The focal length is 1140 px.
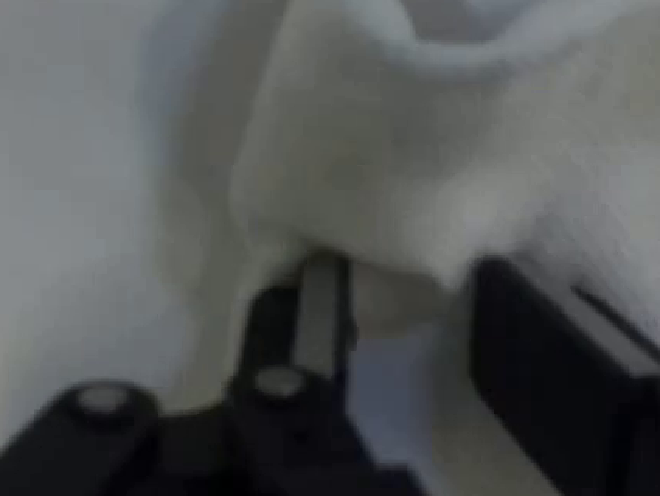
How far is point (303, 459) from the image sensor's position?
0.115m

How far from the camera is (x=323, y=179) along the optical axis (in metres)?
0.164

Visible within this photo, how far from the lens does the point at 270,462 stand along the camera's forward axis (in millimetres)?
113

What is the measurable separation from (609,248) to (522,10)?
3.7 cm

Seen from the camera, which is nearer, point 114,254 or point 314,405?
point 314,405

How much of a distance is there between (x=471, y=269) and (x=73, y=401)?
7.2 cm

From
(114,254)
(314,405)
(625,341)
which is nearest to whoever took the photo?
(314,405)

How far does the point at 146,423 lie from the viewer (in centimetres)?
12.0

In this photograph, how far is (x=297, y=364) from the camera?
0.444 feet

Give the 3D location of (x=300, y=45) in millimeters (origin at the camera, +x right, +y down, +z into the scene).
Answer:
(-4, -28, 157)

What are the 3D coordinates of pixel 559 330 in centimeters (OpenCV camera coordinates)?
(2.9, 1.1, 15.2)

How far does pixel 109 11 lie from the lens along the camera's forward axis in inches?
6.31

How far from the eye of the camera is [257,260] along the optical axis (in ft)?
0.560

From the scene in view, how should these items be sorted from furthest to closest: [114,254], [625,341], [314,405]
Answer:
[114,254] > [625,341] > [314,405]

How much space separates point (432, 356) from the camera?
17.9 centimetres

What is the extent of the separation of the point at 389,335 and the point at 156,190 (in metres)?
0.042

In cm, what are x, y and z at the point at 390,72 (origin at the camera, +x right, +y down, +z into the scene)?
(0.8, -2.4, 15.4)

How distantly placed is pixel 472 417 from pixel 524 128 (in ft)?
0.158

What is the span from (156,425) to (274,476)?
20 mm

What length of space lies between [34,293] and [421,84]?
6.7 centimetres

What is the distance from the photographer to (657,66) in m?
0.161

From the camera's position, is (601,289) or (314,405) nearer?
(314,405)
